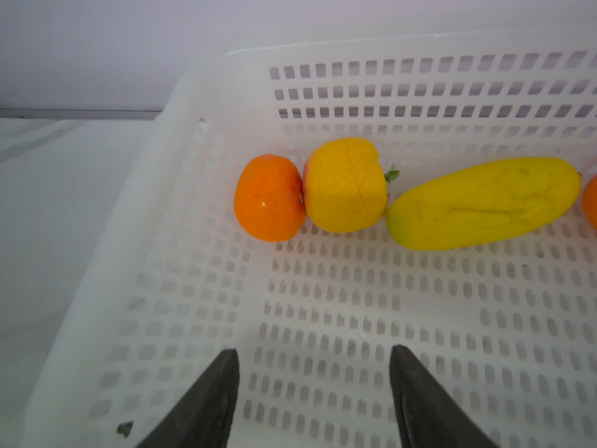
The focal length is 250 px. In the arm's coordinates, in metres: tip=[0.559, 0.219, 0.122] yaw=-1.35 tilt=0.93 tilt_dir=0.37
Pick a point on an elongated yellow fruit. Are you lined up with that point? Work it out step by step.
Elongated yellow fruit: at (484, 204)
Where the gripper would land, going straight down: (332, 353)
Offset right in the picture ~ 0.099 m
Offset up in the picture ~ 0.075 m
Picture right, in the arm's axes = (cos(yaw), sin(yaw)) = (cos(-1.35), sin(-1.35)) = (0.219, -0.976)
Picture up, in the arm's axes = (-sin(yaw), cos(yaw)) = (0.976, 0.219)
Move = offset right * picture right + offset up * picture up = 0.099 * (0.219, -0.976) + 0.075 * (0.976, 0.219) = (0.095, -0.080) m
Target = tip + move = (0.559, 0.219) + (0.095, -0.080) = (0.654, 0.139) m
Length of the move = sqrt(0.095**2 + (-0.080)**2) = 0.124 m
Lined up (within 0.02 m)? 0.124 >= 0.02, so no
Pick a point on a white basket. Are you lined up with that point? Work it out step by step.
White basket: at (422, 92)
Where the gripper would land, going straight down: (332, 353)
Offset right in the picture ~ 0.071 m
Offset up in the picture ~ 0.141 m
Picture right, in the arm's axes = (cos(yaw), sin(yaw)) = (cos(-1.35), sin(-1.35)) = (0.219, -0.976)
Picture up, in the arm's axes = (-sin(yaw), cos(yaw)) = (0.976, 0.219)
Move = offset right * picture right + offset up * picture up = 0.071 * (0.219, -0.976) + 0.141 * (0.976, 0.219) = (0.153, -0.038) m
Target = tip + move = (0.559, 0.219) + (0.153, -0.038) = (0.712, 0.181) m
Length of the move = sqrt(0.153**2 + (-0.038)**2) = 0.158 m
Lined up (within 0.02 m)? 0.158 >= 0.02, so no
